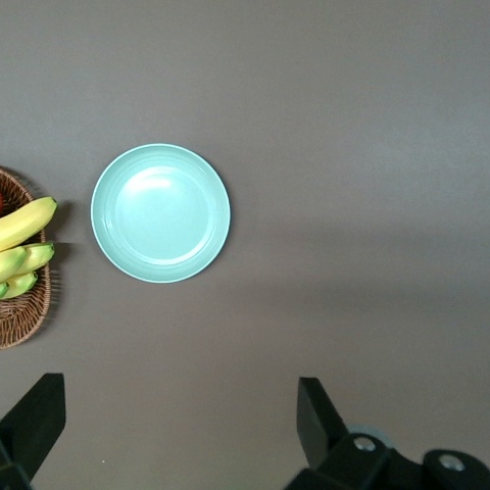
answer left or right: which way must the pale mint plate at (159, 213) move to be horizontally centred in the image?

right

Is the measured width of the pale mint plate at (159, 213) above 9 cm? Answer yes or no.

yes

